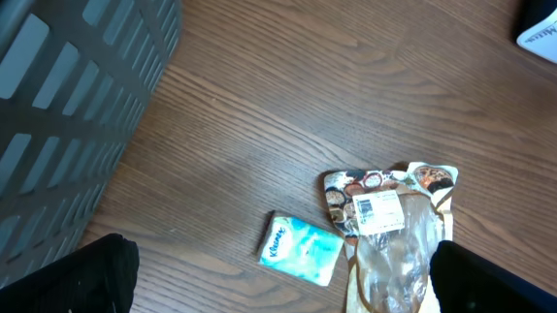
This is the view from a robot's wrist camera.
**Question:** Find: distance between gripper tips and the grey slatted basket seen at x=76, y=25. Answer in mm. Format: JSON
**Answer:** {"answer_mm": 118}

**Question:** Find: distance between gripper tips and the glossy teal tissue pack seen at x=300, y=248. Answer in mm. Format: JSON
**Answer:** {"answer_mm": 226}

